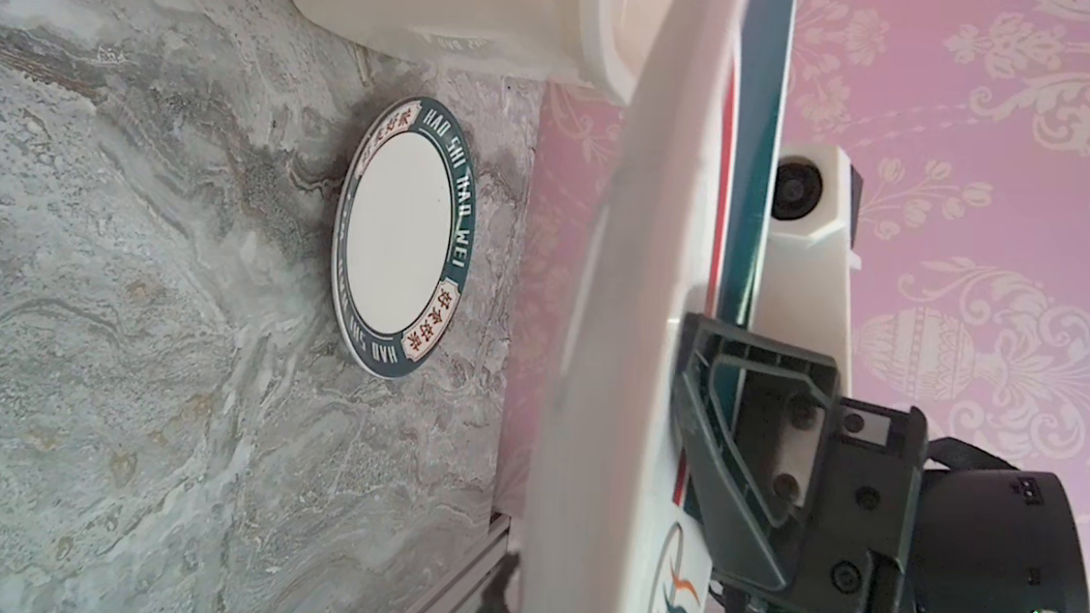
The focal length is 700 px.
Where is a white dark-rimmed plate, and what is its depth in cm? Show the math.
Location: (401, 262)
Opposite edges: (391, 377), (416, 98)
Apparent size = √((416 − 391)² + (377 − 98)²) = 280 px
Physical size ≈ 17.9 cm
Distance from the camera = focal length × physical size / apparent size = 700 × 17.9 / 280 = 44.7 cm
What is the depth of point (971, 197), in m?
0.650
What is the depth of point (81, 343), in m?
0.280
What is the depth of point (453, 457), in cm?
62.6
